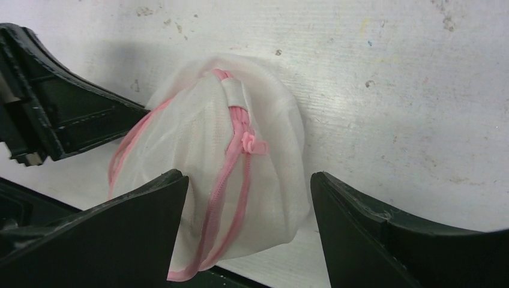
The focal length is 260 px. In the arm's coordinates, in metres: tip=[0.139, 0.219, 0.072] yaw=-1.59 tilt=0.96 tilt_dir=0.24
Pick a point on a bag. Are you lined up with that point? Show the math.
Bag: pixel (219, 131)
Spot straight below the gripper: (247, 175)
Offset right in the picture ≈ -0.011 m
Offset up in the picture ≈ 0.024 m
Picture right, in the arm's axes = (cos(yaw), sin(yaw)) = (cos(-1.59), sin(-1.59)) = (-0.019, -1.000)
Picture up, in the arm's axes = (-sin(yaw), cos(yaw)) = (1.000, -0.019)
Move = offset right × picture right + offset up × picture up = -0.011 × (-0.019, -1.000) + 0.024 × (1.000, -0.019) = (0.024, 0.011) m
Goal = tip + move = (0.139, 0.219) + (0.024, 0.011) = (0.163, 0.230) m
Length of the move = √(0.024² + 0.011²) = 0.026 m
Lined up (within 0.02 m)? 0.026 ≥ 0.02, so no
